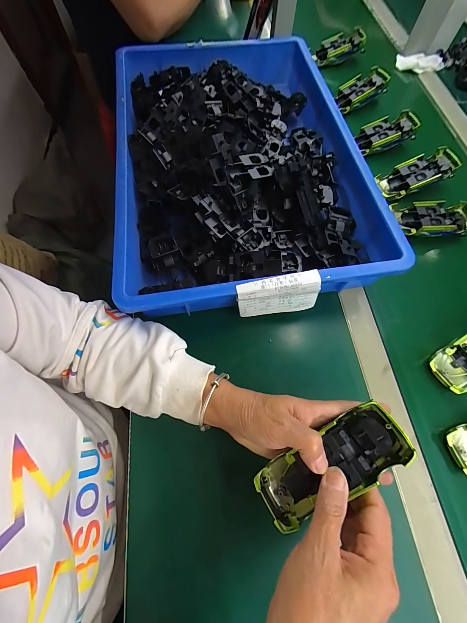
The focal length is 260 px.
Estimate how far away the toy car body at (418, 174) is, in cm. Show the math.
Edges: (380, 191), (458, 157)
Real size ≈ 15.1 cm
Apparent size = √((458 − 380)² + (191 − 157)²) = 85 px
Depth = focal length × real size ÷ apparent size = 260 × 15.1 ÷ 85 = 46.2 cm
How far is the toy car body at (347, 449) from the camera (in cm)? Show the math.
Edges: (268, 511), (399, 426)
Real size ≈ 13.7 cm
Apparent size = √((399 − 268)² + (511 − 426)²) = 156 px
Depth = focal length × real size ÷ apparent size = 260 × 13.7 ÷ 156 = 22.8 cm
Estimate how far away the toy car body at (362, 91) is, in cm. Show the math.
Edges: (337, 105), (388, 73)
Real size ≈ 13.3 cm
Apparent size = √((388 − 337)² + (105 − 73)²) = 60 px
Depth = focal length × real size ÷ apparent size = 260 × 13.3 ÷ 60 = 57.6 cm
